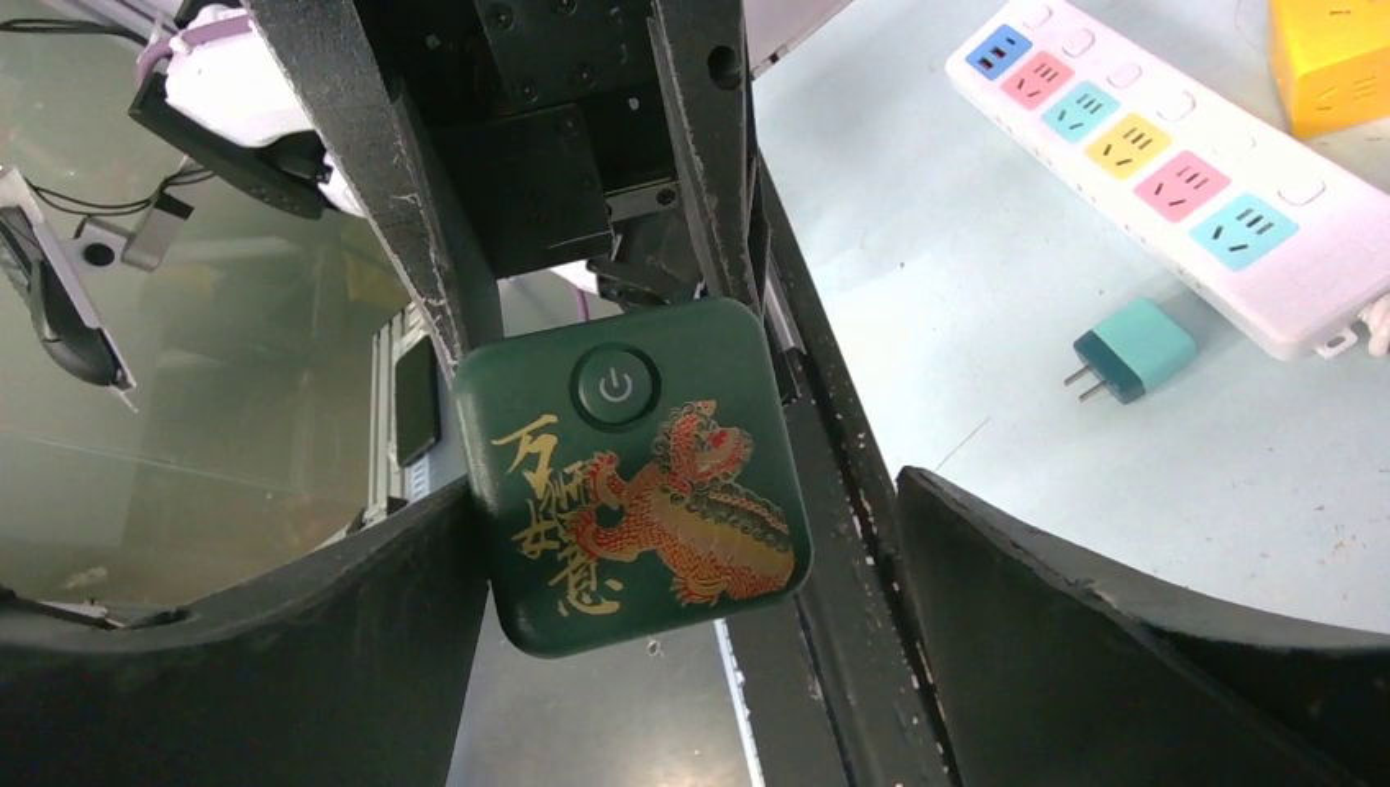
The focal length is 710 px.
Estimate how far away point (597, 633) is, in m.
0.119
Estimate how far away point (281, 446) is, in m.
1.360
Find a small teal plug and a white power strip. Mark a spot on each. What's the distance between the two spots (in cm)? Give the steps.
Small teal plug: at (1136, 348), depth: about 37.6 cm
White power strip: at (1261, 222), depth: about 35.5 cm
Gap across the image: about 8.1 cm
Depth gap = 37.6 - 35.5 = 2.1 cm
Straight-line distance = sqrt(gap across the image^2 + depth gap^2) = sqrt(8.1^2 + 2.1^2) = 8.4 cm
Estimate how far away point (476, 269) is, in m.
0.182
